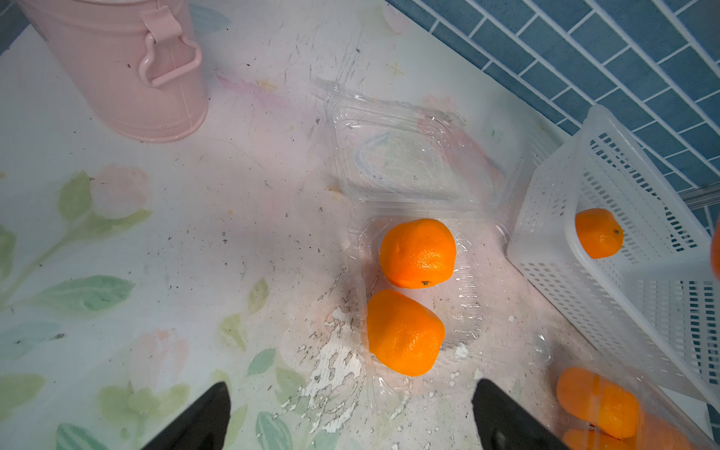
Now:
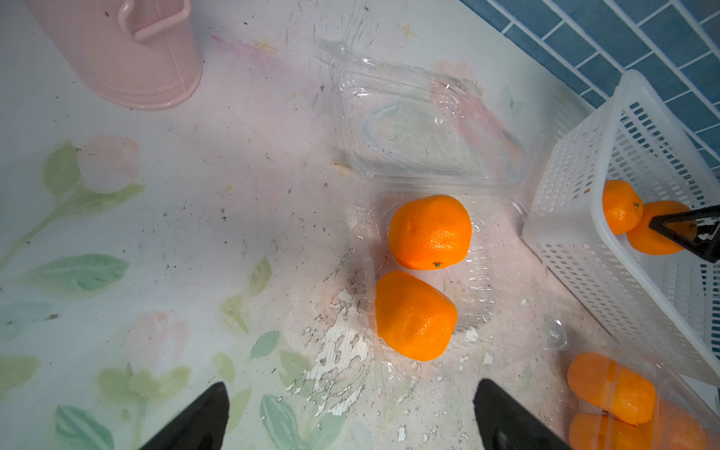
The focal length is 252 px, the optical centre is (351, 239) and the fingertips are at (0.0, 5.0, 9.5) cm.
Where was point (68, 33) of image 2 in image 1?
[92, 80]
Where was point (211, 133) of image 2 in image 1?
[215, 163]
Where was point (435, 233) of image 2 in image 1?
[422, 254]
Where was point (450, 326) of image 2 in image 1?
[438, 341]
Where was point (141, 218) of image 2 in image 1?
[147, 242]
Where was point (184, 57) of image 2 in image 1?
[192, 97]
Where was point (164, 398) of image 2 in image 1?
[163, 416]
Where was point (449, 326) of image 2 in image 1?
[436, 341]
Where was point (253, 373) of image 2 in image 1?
[249, 390]
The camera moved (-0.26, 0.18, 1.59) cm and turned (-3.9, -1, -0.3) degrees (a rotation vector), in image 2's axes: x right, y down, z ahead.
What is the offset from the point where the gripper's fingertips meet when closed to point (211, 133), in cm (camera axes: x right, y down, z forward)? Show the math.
In image 1: (215, 163)
Lens distortion: small, but non-square pixels can throw off triangulation
Estimated depth ≈ 22.5 cm
Right of the camera ≈ -12.5 cm
Down from the camera ≈ -8.9 cm
From the fingertips = (right, down, depth) − fingertips = (-12.5, -8.9, 22.5) − (0.0, 5.0, 9.5) = (-12.5, -13.9, 13.0) cm
Would closing now pinch that exact spot? no
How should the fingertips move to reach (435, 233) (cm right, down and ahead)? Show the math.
In image 1: (422, 254)
Lens distortion: small
Corrected for the turn = (422, 254) rotated by (3.9, 1, 0.3) degrees = (427, 237)
Parallax in x = 427 − 435 = -8 px, too small to triangulate
Estimated depth ≈ 21.9 cm
Right of the camera = (x − centre x) × depth / focal length = (435 − 351) × 21.9 / 252 = 7.3 cm
Down from the camera = (y − centre y) × depth / focal length = (233 − 239) × 21.9 / 252 = -0.5 cm
From the fingertips = (right, down, depth) − fingertips = (7.3, -0.5, 21.9) − (0.0, 5.0, 9.5) = (7.3, -5.5, 12.4) cm
Would closing now pinch that exact spot? no
